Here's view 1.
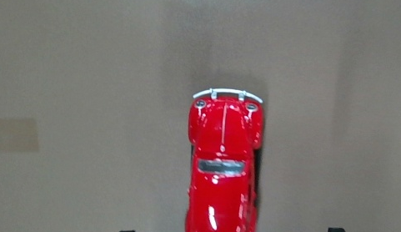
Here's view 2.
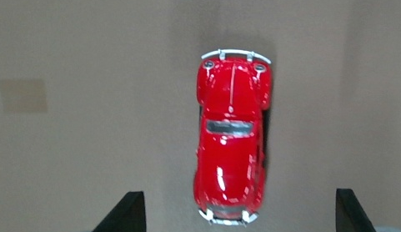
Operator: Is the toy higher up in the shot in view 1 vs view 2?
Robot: no
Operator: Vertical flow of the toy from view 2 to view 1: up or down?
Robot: down
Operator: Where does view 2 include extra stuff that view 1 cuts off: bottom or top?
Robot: bottom
